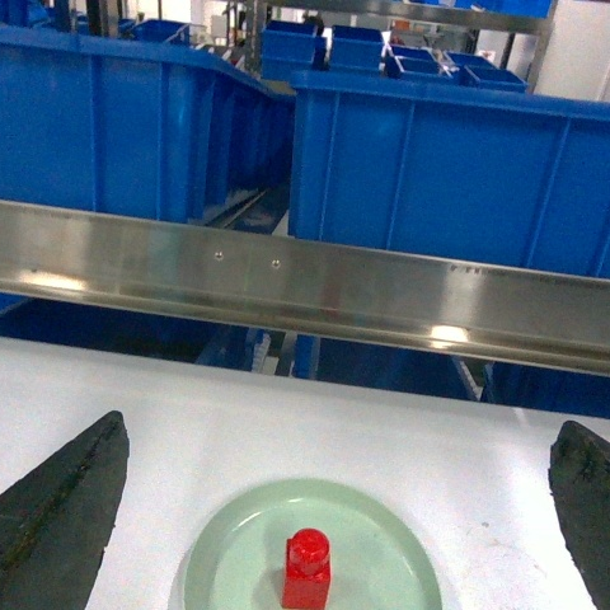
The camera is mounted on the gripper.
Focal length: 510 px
<question>The gripper should point straight at the red block. How far must it move in each in-plane direction? Give it in meters. No need to be exact. Use signs: + is right and up.</question>
<answer>0.00, -0.26</answer>
<question>The distance from the gripper fingertips to the pale green round plate is what? Give it in meters. No need to be exact.</question>
<answer>0.34</answer>
<question>Please tell me the depth of the red block as seen from the camera. Give it in meters. No need to be exact.</question>
<answer>0.34</answer>
